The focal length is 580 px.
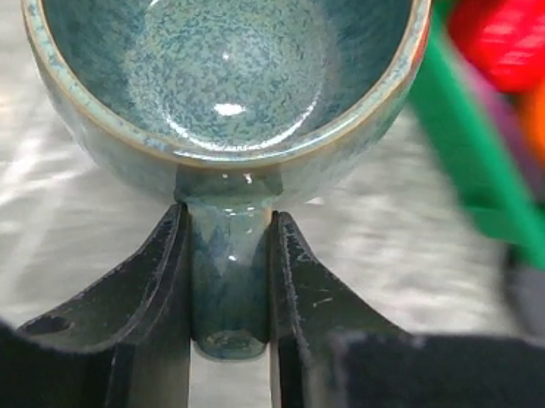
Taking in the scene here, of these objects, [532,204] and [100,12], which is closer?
[100,12]

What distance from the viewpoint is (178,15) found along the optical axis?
0.16 metres

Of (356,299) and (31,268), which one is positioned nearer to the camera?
(356,299)

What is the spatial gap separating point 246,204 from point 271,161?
0.02 meters

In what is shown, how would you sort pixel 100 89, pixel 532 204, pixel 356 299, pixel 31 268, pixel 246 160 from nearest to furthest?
pixel 356 299 < pixel 246 160 < pixel 100 89 < pixel 31 268 < pixel 532 204

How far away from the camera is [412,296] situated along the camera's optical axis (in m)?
0.36

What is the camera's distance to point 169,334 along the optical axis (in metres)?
0.07

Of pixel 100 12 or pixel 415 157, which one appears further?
pixel 415 157

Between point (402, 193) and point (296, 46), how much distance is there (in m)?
0.21

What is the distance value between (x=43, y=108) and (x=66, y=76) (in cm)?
16.3

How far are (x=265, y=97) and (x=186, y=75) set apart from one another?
2.3cm

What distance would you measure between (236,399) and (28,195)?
0.26 m

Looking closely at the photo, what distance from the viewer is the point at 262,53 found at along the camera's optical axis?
6.37 inches

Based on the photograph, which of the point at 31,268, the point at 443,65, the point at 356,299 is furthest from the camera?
the point at 443,65

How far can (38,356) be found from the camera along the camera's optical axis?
3.4 cm

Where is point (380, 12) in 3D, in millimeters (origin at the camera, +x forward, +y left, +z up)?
(143, -28, 49)

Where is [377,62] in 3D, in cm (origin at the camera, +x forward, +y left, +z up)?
(14.3, -2.7, 3.6)

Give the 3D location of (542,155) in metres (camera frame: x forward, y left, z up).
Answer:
(0.348, -0.164, 0.030)

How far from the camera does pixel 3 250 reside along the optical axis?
0.26m

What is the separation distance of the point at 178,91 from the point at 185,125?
0.01 m

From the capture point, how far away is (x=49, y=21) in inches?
4.70

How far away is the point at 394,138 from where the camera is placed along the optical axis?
35.0 cm

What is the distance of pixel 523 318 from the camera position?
0.39 m
